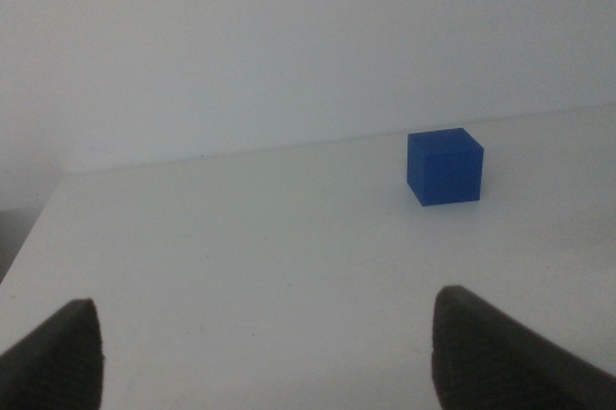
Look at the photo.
Query: Please work out how wide the blue cube is. Use m. No need to be exact.
Result: 0.06m
Query: What's the depth of the blue cube in this frame?
1: 0.78m 2: 1.28m 3: 0.29m 4: 0.47m
Result: 4: 0.47m
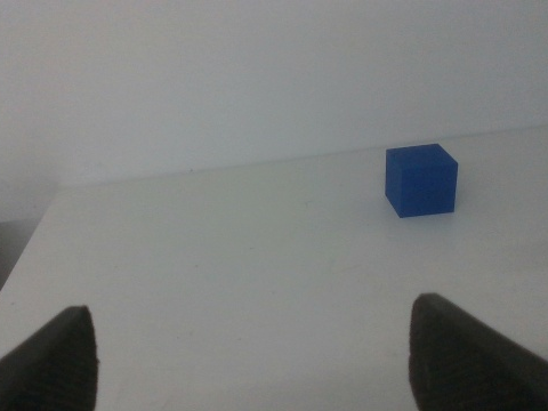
Query: What's the depth of the blue cube in this frame?
1: 0.24m 2: 1.80m 3: 0.47m 4: 0.92m
Result: 3: 0.47m
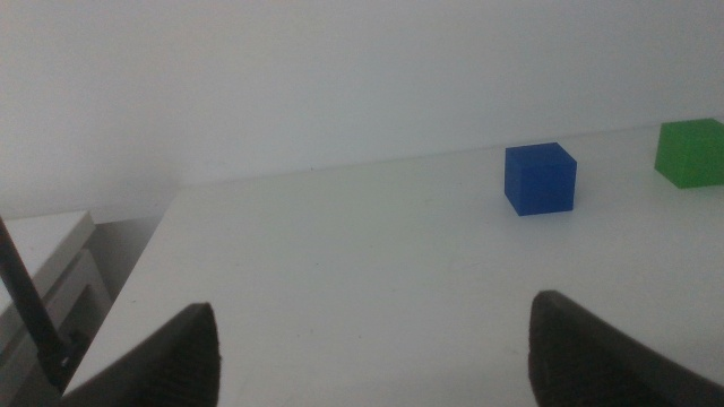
Query: What's the depth of the blue cube at (x=539, y=164) in this frame?
1: 0.47m 2: 0.23m
Result: 1: 0.47m
